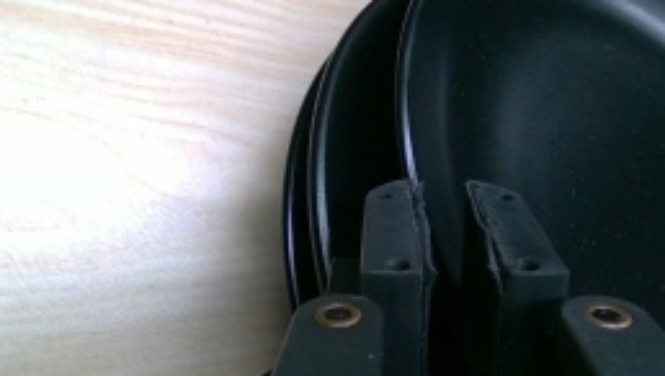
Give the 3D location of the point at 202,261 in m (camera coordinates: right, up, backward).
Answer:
(-0.030, -0.018, -0.137)

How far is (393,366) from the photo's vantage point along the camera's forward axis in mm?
78

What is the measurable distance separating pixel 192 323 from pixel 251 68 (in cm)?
8.0

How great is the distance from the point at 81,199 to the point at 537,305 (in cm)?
10.3

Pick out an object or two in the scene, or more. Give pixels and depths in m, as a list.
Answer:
- top plate (622, 150): 0.195 m

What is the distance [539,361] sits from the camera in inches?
2.97

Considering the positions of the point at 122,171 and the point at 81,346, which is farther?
the point at 122,171

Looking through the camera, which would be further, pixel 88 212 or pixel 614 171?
pixel 614 171

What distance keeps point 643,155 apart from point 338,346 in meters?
0.177

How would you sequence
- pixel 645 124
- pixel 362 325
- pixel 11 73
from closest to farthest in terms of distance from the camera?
pixel 362 325 < pixel 11 73 < pixel 645 124

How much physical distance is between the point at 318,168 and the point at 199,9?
0.082 meters

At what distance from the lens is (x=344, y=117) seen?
13.6 centimetres

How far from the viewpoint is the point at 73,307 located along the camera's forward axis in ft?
0.394

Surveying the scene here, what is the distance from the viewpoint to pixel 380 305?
0.078 meters

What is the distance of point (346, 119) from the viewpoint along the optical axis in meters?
0.135

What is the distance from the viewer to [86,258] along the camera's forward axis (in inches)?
4.95

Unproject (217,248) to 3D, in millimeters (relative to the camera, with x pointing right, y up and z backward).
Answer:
(-27, -15, -140)

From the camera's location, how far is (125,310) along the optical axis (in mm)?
124
